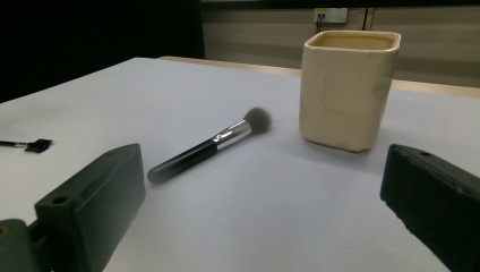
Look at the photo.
Question: Need to know how long the cream square cup located at column 349, row 87 is before moving on.
[A] 0.083m
[B] 0.131m
Answer: [B] 0.131m

Question: Give me the range from the camera to the cream square cup located at column 349, row 87.
[A] 0.224m
[B] 0.385m
[C] 0.662m
Answer: [A] 0.224m

Question: For my lab report, what is the width of the cream square cup located at column 349, row 87?
[A] 0.124m
[B] 0.079m
Answer: [B] 0.079m

Question: From the small flat-headed black brush located at column 27, row 145, how far is the large makeup brush located at column 210, row 146?
[A] 1.052m
[B] 2.131m
[C] 0.256m
[D] 0.519m
Answer: [C] 0.256m

